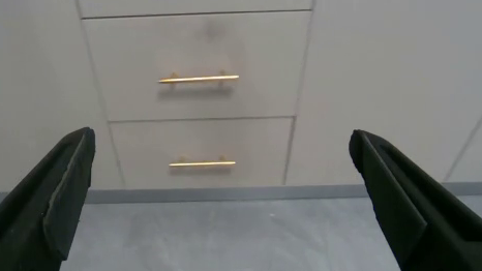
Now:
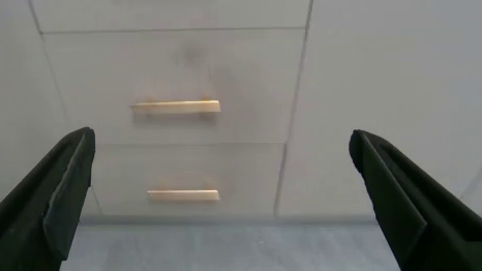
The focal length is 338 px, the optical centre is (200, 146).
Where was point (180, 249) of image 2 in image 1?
[198, 219]
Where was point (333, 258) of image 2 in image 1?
[339, 224]
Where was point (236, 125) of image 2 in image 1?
[250, 99]
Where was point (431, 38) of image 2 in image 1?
[422, 16]
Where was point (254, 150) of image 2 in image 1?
[266, 123]
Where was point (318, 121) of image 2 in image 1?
[323, 95]
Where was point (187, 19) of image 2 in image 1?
[210, 1]
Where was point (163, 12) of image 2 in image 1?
out of view
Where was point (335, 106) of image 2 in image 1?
[339, 80]
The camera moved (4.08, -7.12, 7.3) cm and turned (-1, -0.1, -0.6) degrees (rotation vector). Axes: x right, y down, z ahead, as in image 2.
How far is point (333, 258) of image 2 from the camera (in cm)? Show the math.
Same point in image 1: (339, 224)
Lens distortion: small
Corrected for the turn = (339, 224) rotated by (1, 0.1, 0.6) degrees = (338, 219)
Shift in y = 219 - 258 = -39 px
Pixels from centre = 219 - 146 = 73 px
Depth = (focal length * move down - pixels from centre * move ahead) / shift = (338 * (-7.12) - 73 * 7.3) / (-39) = (-2406.56 - 532.9) / (-39) = -2939.46 / (-39) = 75.4 cm
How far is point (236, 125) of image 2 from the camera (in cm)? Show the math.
Same point in image 1: (250, 99)
Lens distortion: small
Corrected for the turn = (250, 99) rotated by (1, 0.1, 0.6) degrees = (251, 93)
Shift in y = 93 - 125 = -32 px
Pixels from centre = 93 - 146 = -53 px
Depth = (focal length * move down - pixels from centre * move ahead) / shift = (338 * (-7.12) - (-53) * 7.3) / (-32) = (-2406.56 - (-386.9)) / (-32) = -2019.66 / (-32) = 63.1 cm
